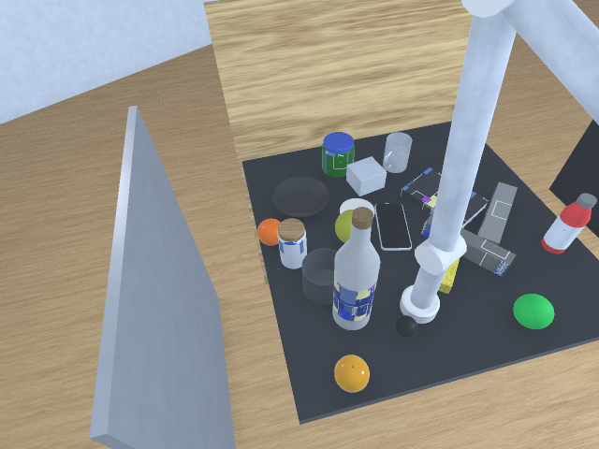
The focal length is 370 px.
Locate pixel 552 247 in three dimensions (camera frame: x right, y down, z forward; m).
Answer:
(0.565, 0.051, 0.825)

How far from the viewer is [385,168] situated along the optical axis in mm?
1000

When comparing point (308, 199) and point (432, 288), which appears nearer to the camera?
point (432, 288)

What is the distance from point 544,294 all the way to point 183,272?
876mm

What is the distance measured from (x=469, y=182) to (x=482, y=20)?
0.656 feet

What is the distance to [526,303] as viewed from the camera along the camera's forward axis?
0.694 meters

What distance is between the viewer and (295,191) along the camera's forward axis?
1002mm

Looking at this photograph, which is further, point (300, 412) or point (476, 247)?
point (476, 247)

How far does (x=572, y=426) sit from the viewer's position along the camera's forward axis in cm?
123.9

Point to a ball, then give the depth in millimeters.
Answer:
(533, 311), 681 millimeters

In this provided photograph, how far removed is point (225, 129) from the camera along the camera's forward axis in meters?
2.470

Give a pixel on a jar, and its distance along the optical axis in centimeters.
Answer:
(292, 242), 76.8 centimeters

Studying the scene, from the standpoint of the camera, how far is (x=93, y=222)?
1968 millimetres

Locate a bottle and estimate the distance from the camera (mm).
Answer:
(569, 224), 768 mm

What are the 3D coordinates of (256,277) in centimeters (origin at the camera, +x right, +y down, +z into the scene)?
(-19.4, 24.1, 168.8)

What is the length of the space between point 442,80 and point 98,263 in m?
1.670

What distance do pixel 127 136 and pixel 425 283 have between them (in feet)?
2.309

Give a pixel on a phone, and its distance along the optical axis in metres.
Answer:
[392, 227], 0.896 metres

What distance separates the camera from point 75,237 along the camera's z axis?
1.904 meters

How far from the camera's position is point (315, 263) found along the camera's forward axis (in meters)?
0.811

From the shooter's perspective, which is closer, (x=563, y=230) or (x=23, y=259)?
(x=563, y=230)
